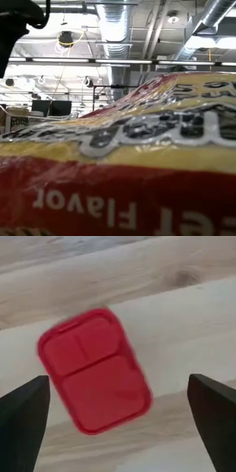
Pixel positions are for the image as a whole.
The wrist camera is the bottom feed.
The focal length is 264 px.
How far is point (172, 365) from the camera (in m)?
0.228
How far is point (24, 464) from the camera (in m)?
0.079
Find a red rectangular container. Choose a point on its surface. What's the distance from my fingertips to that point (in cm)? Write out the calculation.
Where the fingertips would meet: pixel (123, 387), depth ≈ 11.0 cm
Red rectangular container: pixel (95, 370), depth ≈ 14.4 cm
Forward = object depth - fingertip depth = 14.4 - 11.0 = 3.4 cm
Right of the fingertips ≈ -1.2 cm
Down from the fingertips ≈ -0.3 cm
Total distance = √(forward² + right² + down²) = √(3.4² + (-1.2)² + (-0.3)²) = 3.6 cm
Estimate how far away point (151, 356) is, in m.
0.226
